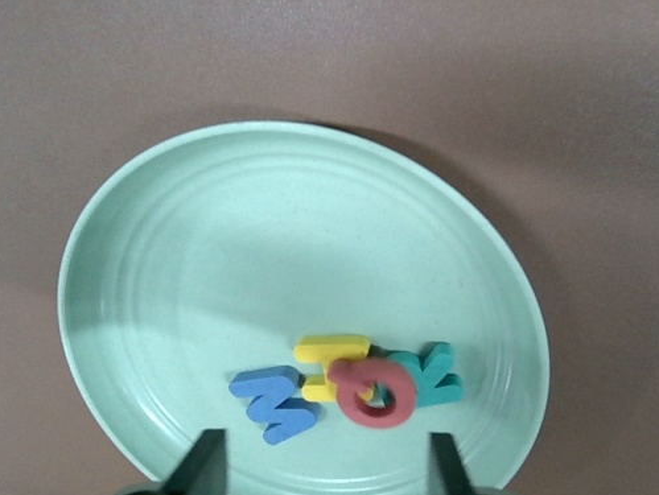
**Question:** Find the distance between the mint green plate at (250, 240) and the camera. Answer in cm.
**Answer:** Approximately 21.3cm.

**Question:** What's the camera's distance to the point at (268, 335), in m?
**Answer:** Approximately 0.228m.

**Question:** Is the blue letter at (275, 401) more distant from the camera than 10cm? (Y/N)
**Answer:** Y.

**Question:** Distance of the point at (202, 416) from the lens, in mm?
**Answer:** Approximately 251mm.

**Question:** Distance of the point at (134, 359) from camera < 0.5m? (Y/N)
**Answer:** Y.

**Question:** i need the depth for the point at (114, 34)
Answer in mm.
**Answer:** Approximately 197mm.

